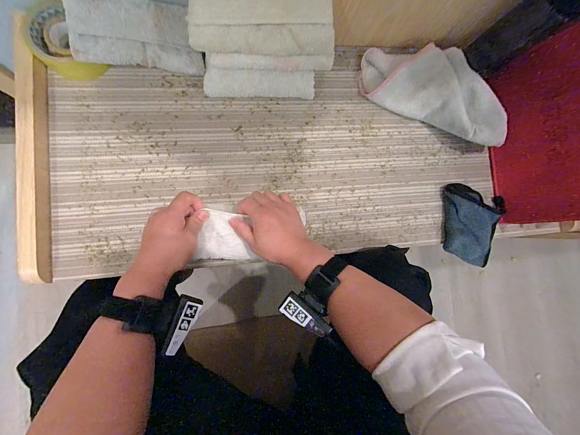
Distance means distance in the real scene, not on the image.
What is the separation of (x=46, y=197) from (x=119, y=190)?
0.322 ft

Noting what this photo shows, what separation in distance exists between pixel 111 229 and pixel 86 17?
28.8 centimetres

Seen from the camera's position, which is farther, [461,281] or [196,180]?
[461,281]

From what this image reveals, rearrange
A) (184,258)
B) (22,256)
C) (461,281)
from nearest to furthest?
(184,258), (22,256), (461,281)

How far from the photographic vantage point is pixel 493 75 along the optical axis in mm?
491

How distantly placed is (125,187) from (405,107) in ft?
1.666

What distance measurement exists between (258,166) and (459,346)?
362mm

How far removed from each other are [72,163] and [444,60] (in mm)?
638

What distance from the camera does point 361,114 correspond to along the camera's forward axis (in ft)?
1.555

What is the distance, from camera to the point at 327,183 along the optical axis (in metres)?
0.454

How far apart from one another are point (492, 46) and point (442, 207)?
0.313 meters

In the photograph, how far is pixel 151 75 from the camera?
416 millimetres

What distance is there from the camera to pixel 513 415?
186 mm

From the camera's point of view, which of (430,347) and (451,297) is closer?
(430,347)

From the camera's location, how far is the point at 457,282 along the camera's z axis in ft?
3.290

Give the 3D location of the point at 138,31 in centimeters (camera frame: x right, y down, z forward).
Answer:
(-21.3, -26.3, 35.3)

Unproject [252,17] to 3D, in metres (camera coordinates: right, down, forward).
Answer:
(-0.046, -0.243, 0.305)

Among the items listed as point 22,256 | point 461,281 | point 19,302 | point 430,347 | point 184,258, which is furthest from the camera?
point 461,281

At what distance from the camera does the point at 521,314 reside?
45.09 inches

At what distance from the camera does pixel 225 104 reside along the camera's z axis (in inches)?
17.04

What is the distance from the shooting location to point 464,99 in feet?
1.465

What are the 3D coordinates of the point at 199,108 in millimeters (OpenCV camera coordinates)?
(-155, -186, 426)

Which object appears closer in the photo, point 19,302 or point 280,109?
point 280,109
